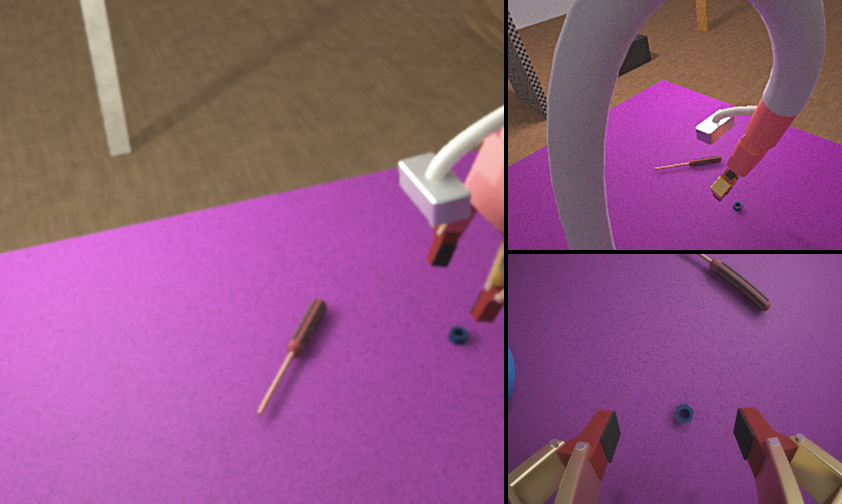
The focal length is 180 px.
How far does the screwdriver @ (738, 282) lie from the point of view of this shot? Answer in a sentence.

It's 14.8 cm away.

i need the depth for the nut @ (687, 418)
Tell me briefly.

About 16.3 cm.

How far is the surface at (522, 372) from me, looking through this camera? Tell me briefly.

Roughly 16.9 cm from the viewpoint.

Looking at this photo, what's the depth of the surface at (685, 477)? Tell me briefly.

Roughly 17.1 cm.

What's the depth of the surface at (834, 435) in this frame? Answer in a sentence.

The surface at (834, 435) sits about 16.7 cm away.

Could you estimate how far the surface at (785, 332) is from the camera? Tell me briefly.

16.3 cm, roughly.

